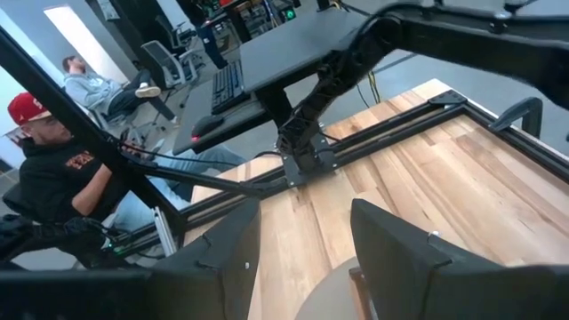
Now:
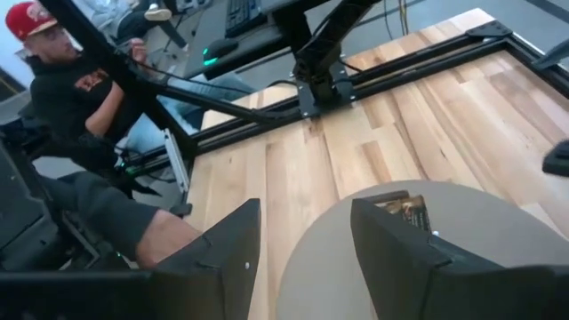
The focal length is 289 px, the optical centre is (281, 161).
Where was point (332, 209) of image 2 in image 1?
[327, 279]
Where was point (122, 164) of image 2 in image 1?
[109, 244]
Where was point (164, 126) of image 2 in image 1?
[154, 204]
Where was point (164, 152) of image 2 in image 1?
[153, 229]
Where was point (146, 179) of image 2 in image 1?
[135, 257]
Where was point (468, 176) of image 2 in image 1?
[452, 236]
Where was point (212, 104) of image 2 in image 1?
[200, 180]
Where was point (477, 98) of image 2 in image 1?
[448, 159]
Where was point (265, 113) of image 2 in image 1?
[253, 185]
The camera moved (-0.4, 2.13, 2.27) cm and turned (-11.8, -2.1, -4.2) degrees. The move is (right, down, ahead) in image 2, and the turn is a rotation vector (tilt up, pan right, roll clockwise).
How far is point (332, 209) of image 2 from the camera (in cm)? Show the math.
Match in image 1: (327, 279)
Lens distortion: small
With the camera's turn undone = (327, 279) rotated by (11.8, 2.1, 4.2) degrees = (329, 218)
Shift in y = 218 - 209 = 9 px, too small to triangulate
Estimated depth ~ 48.7 cm
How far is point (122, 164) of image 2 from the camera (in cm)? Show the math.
Match in image 1: (109, 244)
Lens distortion: small
With the camera's turn undone = (109, 244) rotated by (11.8, 2.1, 4.2) degrees = (125, 170)
Shift in y = 170 - 164 = 6 px, too small to triangulate
Estimated depth ~ 79.2 cm
